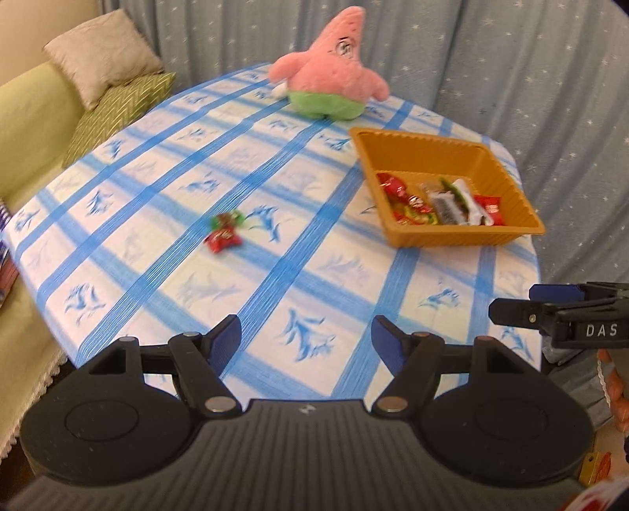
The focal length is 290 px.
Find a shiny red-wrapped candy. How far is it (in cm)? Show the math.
Pixel: (221, 238)
Endpoints: (206, 245), (236, 234)
Apparent span = √((236 - 206)² + (245 - 234)²) = 32 px
Physical span ≈ 3.6 cm
Distance from the camera = focal length × physical span / apparent span = 290 × 3.6 / 32 = 32.6 cm
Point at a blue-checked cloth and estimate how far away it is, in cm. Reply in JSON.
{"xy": [112, 256], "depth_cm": 30.2}
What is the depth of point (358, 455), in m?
0.045
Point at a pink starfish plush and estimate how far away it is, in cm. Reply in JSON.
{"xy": [328, 80], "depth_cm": 46.6}
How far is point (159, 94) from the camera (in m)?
0.885
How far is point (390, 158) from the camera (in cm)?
44.5
